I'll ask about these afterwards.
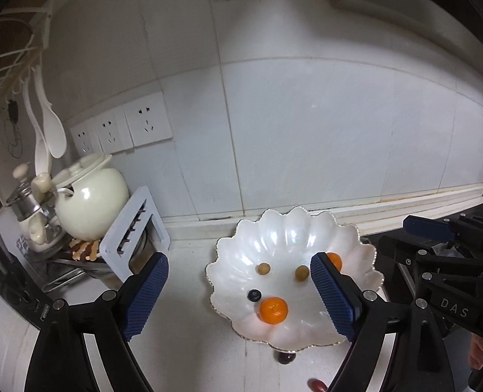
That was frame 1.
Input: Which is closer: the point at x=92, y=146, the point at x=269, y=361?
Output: the point at x=269, y=361
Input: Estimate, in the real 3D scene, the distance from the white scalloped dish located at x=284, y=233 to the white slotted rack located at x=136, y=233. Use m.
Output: 0.286 m
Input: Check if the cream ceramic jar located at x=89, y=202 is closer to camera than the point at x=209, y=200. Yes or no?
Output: yes
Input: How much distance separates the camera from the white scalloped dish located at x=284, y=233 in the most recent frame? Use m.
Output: 0.403 m
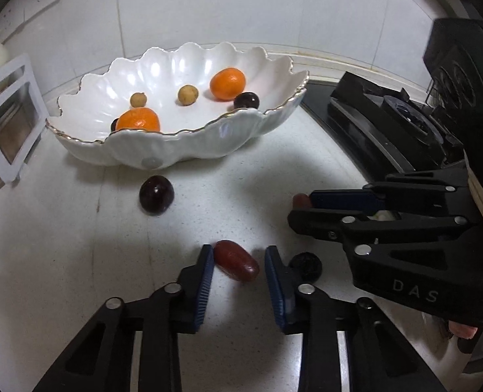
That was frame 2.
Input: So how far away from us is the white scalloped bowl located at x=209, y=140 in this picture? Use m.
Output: 0.120 m
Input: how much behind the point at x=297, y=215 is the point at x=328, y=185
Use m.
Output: 0.044 m
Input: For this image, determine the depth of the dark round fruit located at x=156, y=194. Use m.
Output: 0.133 m
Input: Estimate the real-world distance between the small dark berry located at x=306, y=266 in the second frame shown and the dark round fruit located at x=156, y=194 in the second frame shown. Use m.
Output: 0.110 m
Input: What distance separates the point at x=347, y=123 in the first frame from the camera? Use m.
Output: 0.324 m
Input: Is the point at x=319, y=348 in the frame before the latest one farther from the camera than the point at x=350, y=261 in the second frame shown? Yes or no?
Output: yes
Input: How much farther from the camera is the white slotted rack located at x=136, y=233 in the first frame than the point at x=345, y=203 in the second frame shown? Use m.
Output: 0.192 m
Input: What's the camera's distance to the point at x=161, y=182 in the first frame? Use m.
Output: 0.405 m
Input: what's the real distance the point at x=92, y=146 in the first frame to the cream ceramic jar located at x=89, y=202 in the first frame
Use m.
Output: 0.166 m
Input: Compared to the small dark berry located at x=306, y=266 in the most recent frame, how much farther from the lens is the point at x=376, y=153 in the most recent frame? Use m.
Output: 0.090 m
